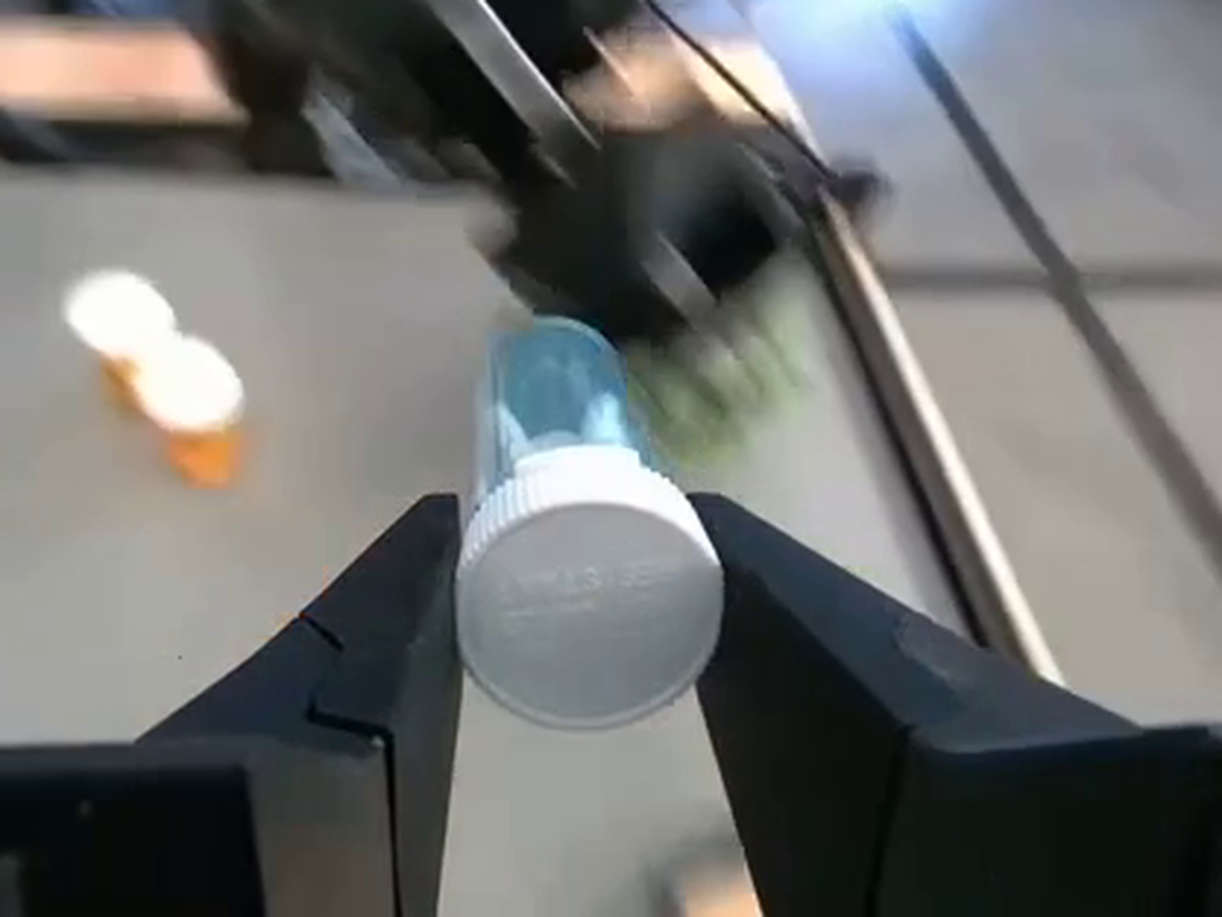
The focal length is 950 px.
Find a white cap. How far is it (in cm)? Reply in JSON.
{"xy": [590, 578], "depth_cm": 8.7}
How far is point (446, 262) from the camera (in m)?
0.635
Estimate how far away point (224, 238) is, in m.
0.621
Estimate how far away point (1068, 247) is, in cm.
200.7
